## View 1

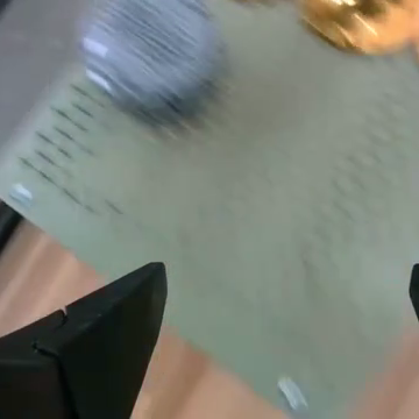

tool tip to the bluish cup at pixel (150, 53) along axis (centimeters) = 7.6
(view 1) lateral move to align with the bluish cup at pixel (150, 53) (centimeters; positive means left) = 5.6
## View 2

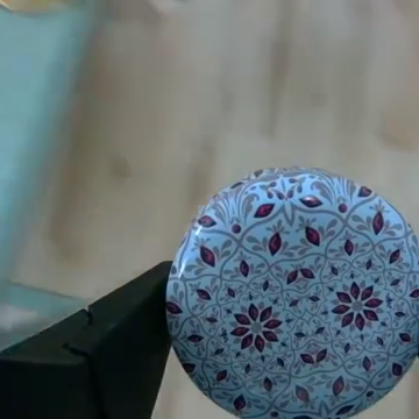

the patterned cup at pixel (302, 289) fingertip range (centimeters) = 2.8
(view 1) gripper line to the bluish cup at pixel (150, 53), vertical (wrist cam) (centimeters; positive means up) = 6.5
